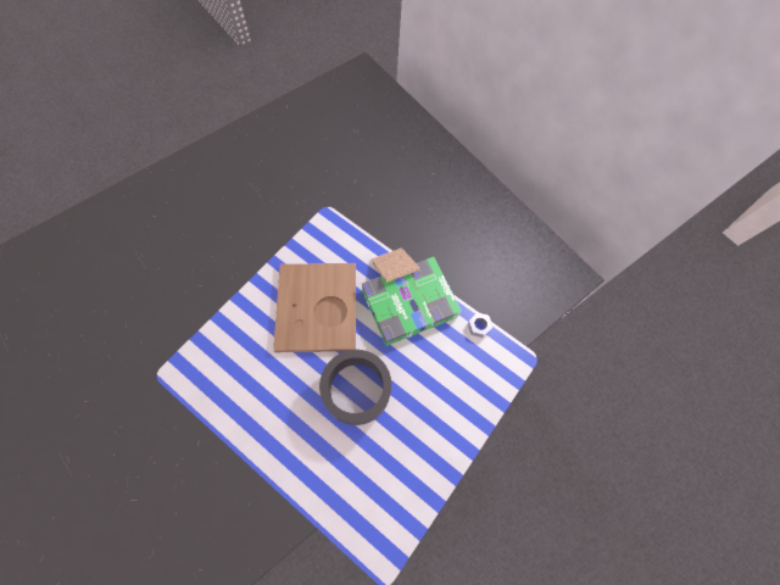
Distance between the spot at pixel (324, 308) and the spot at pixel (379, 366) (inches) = 6 inches
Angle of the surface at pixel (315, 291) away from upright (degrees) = 90°
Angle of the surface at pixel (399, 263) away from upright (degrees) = 55°
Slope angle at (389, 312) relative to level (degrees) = 0°
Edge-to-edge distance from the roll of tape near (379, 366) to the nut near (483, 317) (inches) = 6 inches
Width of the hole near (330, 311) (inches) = 2 inches
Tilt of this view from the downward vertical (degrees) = 22°
